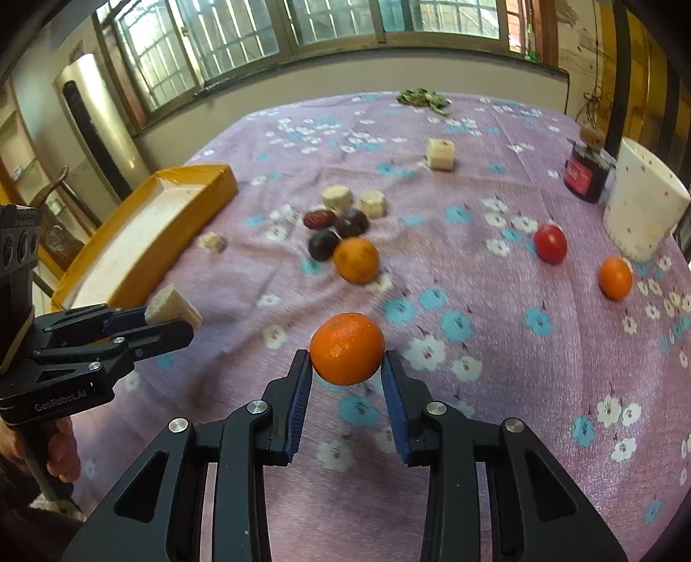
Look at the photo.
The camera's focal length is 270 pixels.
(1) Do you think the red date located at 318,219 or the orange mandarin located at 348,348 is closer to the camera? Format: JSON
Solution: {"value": "orange mandarin"}
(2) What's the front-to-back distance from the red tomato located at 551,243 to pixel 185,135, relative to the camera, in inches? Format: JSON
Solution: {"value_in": 46}
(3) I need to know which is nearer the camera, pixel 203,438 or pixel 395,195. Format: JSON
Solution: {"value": "pixel 203,438"}
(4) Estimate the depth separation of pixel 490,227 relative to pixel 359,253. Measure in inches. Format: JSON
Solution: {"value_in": 1}
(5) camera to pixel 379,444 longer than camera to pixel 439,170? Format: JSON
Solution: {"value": false}
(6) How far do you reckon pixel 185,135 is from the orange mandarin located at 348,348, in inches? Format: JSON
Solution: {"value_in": 75}
